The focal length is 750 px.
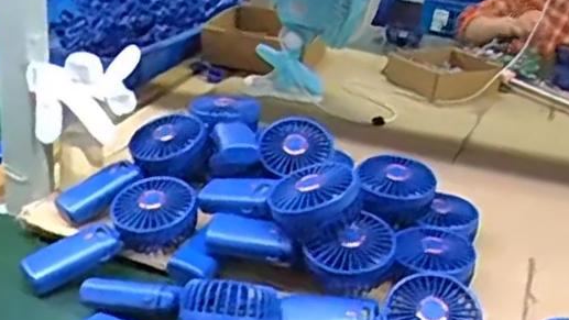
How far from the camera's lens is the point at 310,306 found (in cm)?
70.8

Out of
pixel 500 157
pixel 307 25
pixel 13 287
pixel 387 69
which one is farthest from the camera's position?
pixel 387 69

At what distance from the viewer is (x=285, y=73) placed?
4.136 feet

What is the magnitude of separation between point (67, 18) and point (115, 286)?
1034 mm

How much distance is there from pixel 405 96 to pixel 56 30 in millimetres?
764

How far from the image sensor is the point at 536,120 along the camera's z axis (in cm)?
125.8

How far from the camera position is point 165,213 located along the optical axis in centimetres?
77.7

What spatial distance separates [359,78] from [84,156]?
0.633 meters

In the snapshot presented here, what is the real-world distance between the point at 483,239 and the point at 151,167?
38.3 centimetres

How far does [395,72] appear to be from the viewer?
1.388 meters

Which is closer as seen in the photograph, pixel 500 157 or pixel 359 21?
pixel 500 157

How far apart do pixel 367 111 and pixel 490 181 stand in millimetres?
307

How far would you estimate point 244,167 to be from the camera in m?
0.850

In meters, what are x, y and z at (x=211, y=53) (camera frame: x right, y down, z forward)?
(-0.131, -0.192, 1.353)

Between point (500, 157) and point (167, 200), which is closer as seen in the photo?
point (167, 200)

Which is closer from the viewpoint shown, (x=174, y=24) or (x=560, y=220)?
(x=560, y=220)

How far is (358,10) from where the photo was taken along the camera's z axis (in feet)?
4.064

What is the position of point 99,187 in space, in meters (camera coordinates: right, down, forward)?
(-0.204, 0.030, 0.836)

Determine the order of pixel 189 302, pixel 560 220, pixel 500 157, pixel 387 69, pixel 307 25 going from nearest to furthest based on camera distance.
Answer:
pixel 189 302 < pixel 560 220 < pixel 500 157 < pixel 307 25 < pixel 387 69

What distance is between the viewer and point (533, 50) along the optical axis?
1.757 m

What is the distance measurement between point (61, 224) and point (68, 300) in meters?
0.117

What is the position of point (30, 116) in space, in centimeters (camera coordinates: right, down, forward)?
(-27.6, -4.8, 82.5)

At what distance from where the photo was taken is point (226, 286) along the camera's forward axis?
2.164 ft
